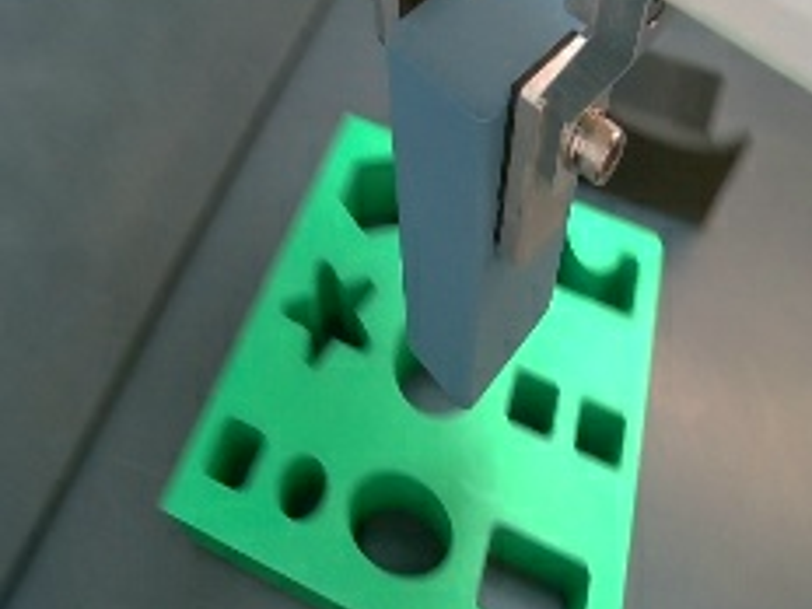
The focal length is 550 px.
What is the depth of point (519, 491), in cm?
28.8
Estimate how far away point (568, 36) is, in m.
0.12
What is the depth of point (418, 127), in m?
0.13
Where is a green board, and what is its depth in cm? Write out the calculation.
Position in the image: (316, 463)
Edge pixels: (249, 313), (635, 497)
Size in the image = √((635 − 249)² + (497 − 313)²) = 428 px
Real size ≈ 23.0 cm
Depth = focal length × real size / size in the image = 550 × 23.0 / 428 = 29.6 cm
